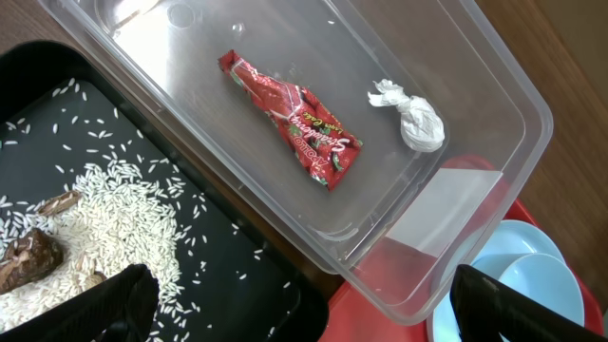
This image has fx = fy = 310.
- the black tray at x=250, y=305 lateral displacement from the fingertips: Left 4.3 cm
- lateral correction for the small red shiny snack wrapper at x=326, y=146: Right
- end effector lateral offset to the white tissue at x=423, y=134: Right 10.4 cm
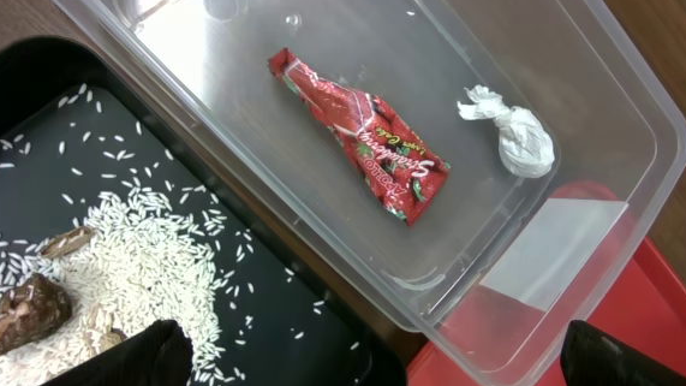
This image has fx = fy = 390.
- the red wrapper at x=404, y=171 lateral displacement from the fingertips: Right 1.9 cm
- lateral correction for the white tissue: Right
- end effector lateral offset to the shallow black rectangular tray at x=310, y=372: Left 4.2 cm
